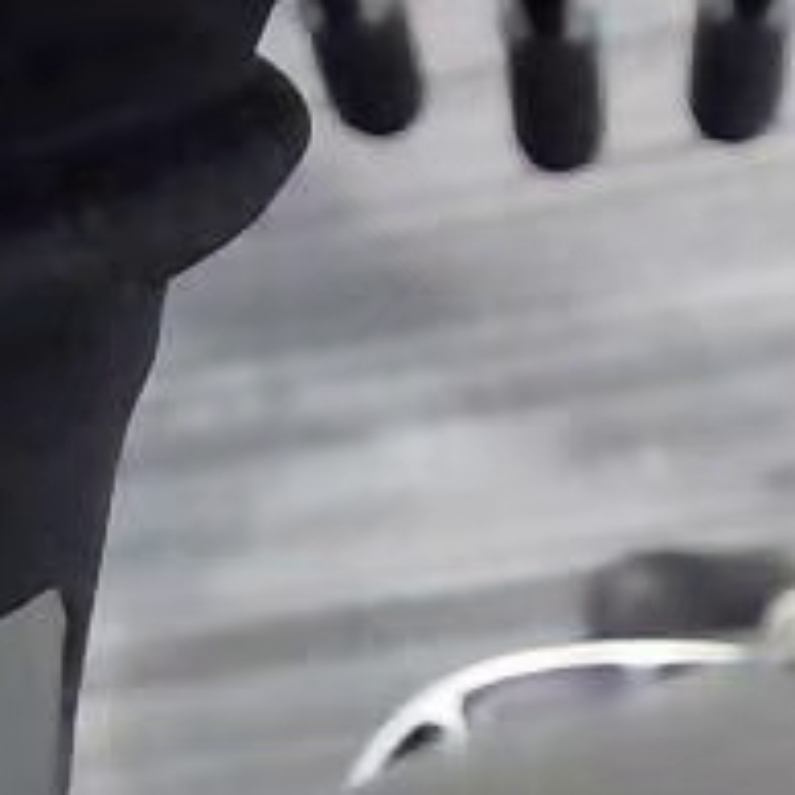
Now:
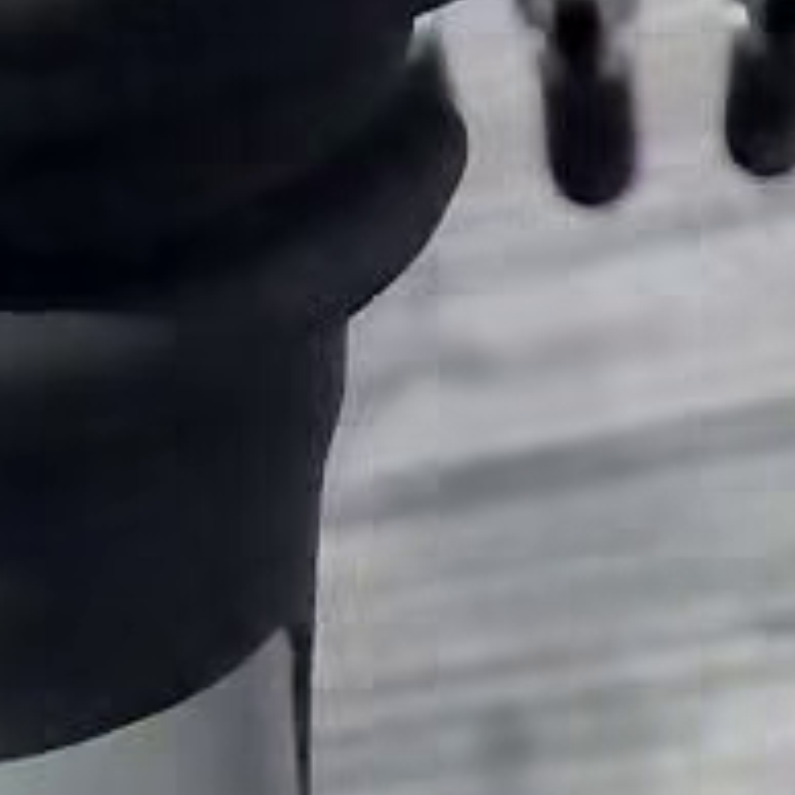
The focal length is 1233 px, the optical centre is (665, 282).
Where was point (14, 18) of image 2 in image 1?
on the gripper
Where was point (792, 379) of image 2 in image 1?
[523, 565]
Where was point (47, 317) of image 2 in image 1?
on the gripper
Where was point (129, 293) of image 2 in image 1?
on the gripper
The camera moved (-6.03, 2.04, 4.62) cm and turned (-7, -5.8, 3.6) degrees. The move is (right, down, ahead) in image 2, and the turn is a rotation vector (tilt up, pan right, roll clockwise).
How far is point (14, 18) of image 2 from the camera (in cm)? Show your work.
In image 1: it moves with the camera, so can't triangulate
Depth ≈ 4.8 cm
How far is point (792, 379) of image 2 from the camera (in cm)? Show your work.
In image 1: (523, 565)
Lens distortion: small
Corrected for the turn = (523, 565) rotated by (7, 5.8, -3.6) degrees = (663, 413)
Shift in x = 663 - 792 = -129 px
Pixels from centre = 663 - 665 = -2 px
Depth = (focal length * move right - pixels from centre * move ahead) / shift = (1233 * (-6.03) - (-2) * 4.62) / (-129) = (-7434.99 - (-9.24)) / (-129) = -7425.75 / (-129) = 57.6 cm
